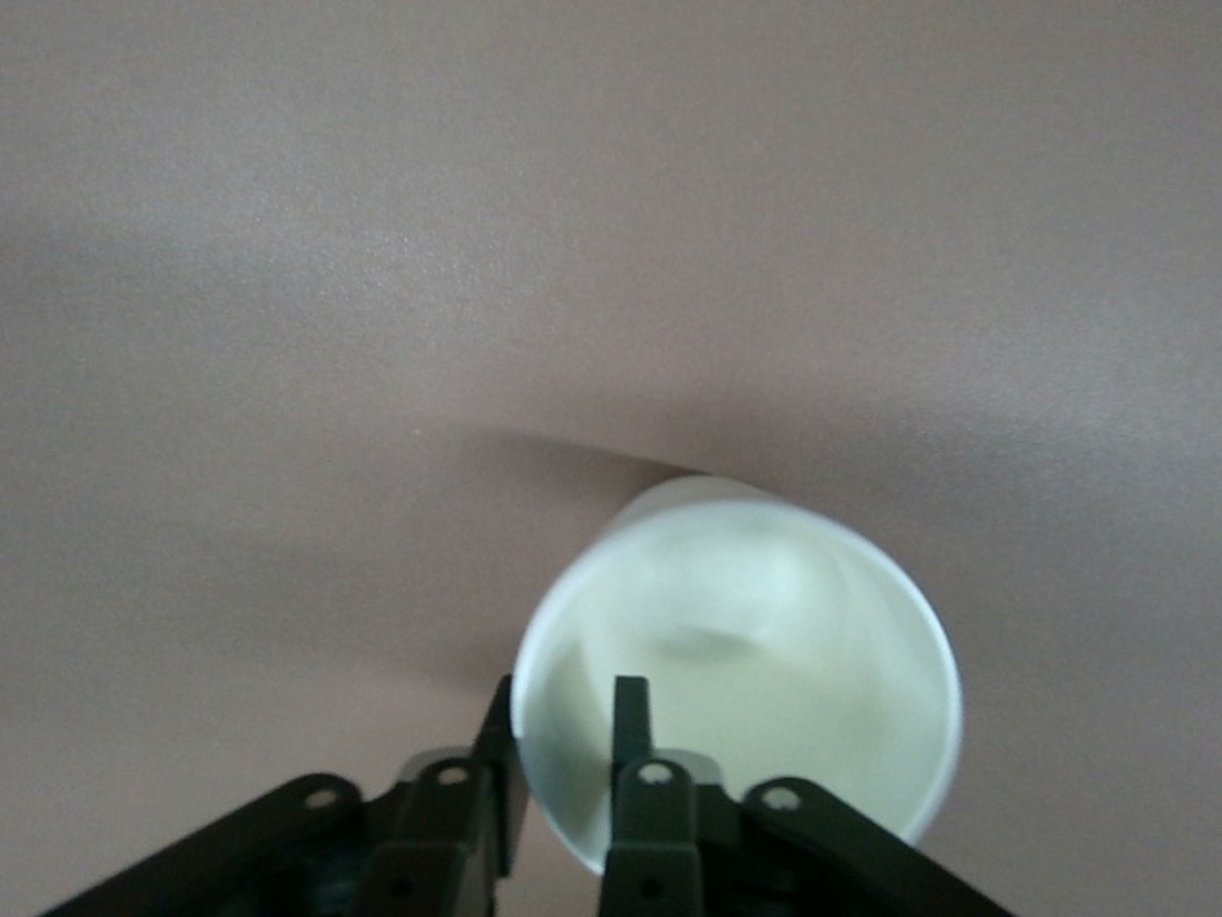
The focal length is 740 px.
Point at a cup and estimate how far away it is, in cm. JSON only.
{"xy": [791, 654], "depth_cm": 18.0}
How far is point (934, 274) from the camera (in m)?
0.197
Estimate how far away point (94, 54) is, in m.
0.187
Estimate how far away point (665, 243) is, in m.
0.195
